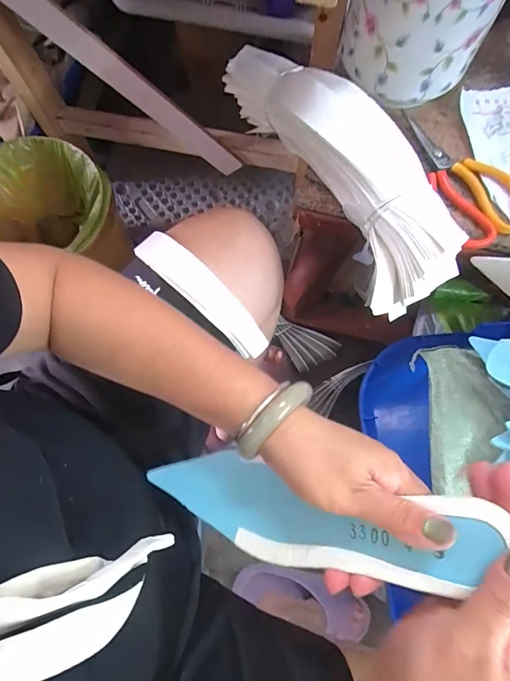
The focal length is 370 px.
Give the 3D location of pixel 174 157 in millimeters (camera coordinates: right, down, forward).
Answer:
(-185, -416, 865)

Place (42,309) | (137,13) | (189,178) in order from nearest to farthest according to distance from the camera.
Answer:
(42,309) < (137,13) < (189,178)

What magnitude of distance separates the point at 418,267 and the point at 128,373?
302 mm

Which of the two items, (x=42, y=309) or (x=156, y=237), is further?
(x=156, y=237)

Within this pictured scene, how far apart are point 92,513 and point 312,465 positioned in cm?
17.3

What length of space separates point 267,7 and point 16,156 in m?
0.56

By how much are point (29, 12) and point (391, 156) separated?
2.092 ft

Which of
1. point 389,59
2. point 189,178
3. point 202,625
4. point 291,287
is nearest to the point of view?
point 202,625

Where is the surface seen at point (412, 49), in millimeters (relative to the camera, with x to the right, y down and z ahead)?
(162, -298, 399)

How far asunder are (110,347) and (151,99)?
0.64m

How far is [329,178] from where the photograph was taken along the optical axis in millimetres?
424

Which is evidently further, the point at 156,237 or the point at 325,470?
the point at 156,237

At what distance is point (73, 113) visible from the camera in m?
0.81

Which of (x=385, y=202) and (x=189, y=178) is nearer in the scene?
(x=385, y=202)

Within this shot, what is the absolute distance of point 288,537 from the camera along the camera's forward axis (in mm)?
272

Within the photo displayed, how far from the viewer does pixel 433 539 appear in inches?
7.83

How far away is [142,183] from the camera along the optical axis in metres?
1.00

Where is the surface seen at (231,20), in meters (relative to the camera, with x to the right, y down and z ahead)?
(-0.049, -0.666, 0.803)

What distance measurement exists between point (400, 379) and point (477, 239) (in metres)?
0.23

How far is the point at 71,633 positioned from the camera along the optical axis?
6.57 inches

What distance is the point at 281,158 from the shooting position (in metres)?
0.81

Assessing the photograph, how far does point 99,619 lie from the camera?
18.3cm

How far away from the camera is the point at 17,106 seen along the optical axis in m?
0.80
